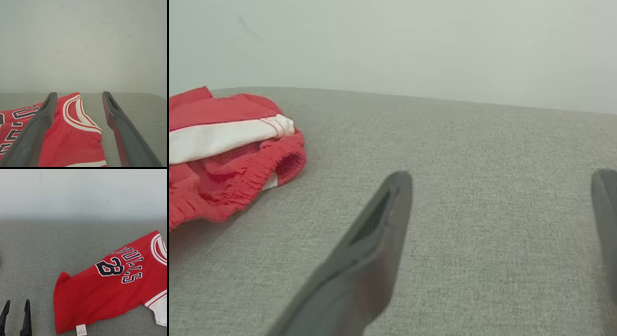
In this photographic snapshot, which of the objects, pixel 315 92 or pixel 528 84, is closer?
pixel 315 92

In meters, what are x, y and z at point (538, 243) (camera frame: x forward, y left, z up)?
(0.254, -0.089, -0.046)

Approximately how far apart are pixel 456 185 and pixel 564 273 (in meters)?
0.105

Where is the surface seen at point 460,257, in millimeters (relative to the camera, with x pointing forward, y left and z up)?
(251, -40, -52)

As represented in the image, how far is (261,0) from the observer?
632 millimetres

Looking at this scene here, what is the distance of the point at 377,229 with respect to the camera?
91 millimetres

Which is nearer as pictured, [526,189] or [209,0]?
[526,189]

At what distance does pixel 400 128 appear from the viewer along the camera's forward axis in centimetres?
39.7

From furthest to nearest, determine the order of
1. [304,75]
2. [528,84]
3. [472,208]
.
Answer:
1. [304,75]
2. [528,84]
3. [472,208]

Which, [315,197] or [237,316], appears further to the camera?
[315,197]

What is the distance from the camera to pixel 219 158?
1.103 ft

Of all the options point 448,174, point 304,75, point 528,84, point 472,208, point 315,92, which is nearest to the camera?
point 472,208

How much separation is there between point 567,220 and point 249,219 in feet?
0.661

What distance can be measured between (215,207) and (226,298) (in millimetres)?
65

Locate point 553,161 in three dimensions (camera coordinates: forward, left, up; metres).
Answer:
(0.335, -0.129, 0.005)

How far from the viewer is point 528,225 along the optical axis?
0.267 metres

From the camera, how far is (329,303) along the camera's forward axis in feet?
0.248

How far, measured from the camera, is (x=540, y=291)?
0.738 feet

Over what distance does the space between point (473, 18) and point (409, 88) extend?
0.445 ft

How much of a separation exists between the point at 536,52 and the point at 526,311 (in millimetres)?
457

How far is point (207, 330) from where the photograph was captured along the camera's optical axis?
0.231m

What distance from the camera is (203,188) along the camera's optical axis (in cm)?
31.3

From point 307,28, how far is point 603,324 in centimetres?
55.6
